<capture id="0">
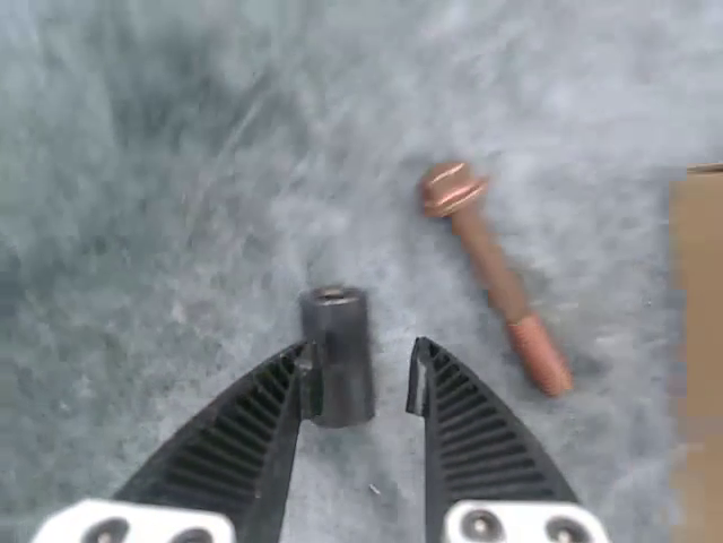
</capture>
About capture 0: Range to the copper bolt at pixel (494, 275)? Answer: 0.138 meters.
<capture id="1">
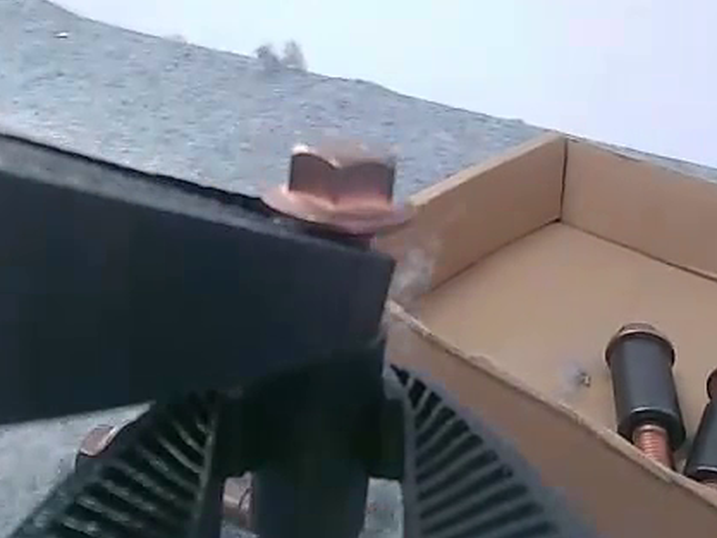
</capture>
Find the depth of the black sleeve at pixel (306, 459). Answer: 0.110 meters.
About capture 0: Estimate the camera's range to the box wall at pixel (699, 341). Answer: 0.148 meters.
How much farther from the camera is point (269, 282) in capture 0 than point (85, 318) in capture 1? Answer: 0.067 meters.
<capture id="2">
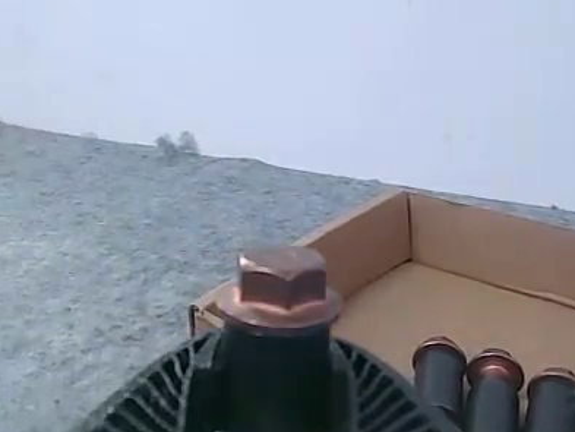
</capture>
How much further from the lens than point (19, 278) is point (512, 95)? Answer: 0.076 meters.
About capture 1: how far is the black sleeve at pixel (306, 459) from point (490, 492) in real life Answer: 0.030 meters.
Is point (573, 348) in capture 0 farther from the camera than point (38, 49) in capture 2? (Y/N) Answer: N.
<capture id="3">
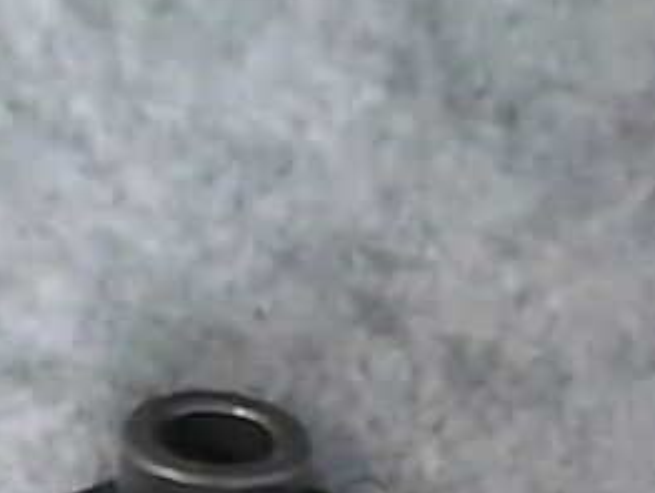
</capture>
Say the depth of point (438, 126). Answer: 0.105 meters.
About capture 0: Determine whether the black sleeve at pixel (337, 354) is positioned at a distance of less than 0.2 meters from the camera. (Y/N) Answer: Y.
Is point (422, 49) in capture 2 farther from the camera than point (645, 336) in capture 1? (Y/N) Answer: Y.
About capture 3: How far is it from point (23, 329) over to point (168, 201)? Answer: 0.020 meters.
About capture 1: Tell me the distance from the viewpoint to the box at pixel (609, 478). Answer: 0.183 meters.
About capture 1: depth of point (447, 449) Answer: 0.098 meters.
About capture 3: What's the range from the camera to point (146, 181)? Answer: 0.105 meters.
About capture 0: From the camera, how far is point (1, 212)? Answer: 0.122 meters.
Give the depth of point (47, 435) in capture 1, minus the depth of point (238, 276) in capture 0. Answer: 0.087 meters.
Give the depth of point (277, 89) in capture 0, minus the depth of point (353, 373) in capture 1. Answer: 0.025 meters.
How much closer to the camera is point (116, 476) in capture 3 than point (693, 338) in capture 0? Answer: 0.037 meters.
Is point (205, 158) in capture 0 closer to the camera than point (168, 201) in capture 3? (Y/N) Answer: N.
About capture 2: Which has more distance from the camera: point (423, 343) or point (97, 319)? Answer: Point (97, 319).
